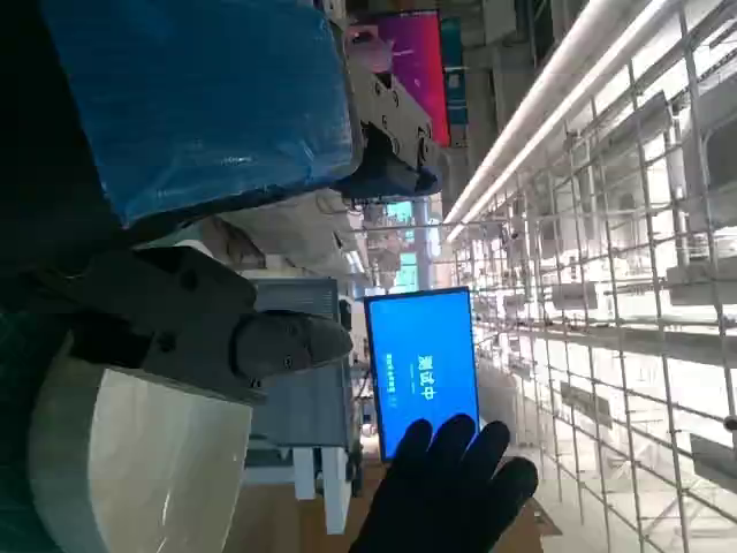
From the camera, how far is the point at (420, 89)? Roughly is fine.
The distance from the camera to the point at (420, 89) comes out to 2.2 m.
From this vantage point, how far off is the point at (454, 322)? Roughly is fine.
The image puts the point at (454, 322) at a depth of 1.5 m.
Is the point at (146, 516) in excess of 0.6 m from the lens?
No
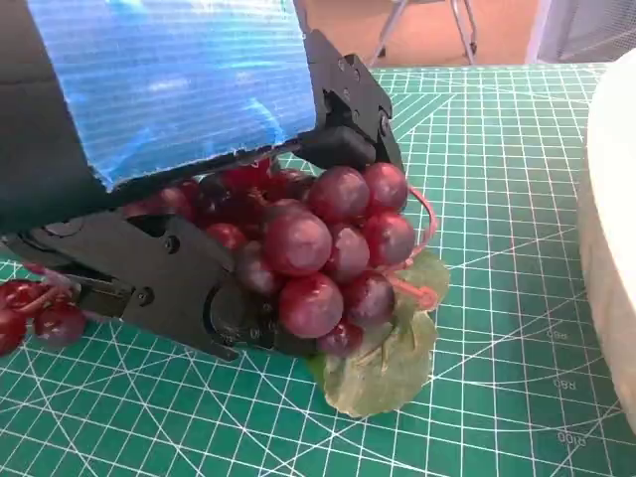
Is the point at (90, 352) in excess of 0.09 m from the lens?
Yes
